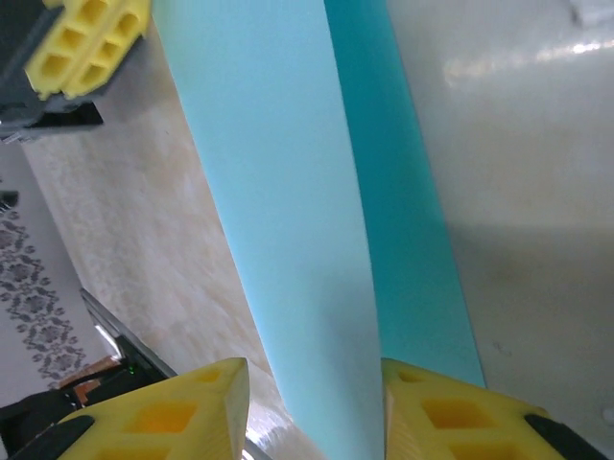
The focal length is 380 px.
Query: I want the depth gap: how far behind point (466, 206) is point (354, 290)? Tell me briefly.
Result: I'd say 0.030 metres.
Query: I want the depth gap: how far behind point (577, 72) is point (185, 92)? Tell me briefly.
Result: I'd say 0.087 metres.
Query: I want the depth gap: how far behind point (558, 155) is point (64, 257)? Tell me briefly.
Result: I'd say 0.571 metres.
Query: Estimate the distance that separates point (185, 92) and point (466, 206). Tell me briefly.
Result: 0.116 metres or so.
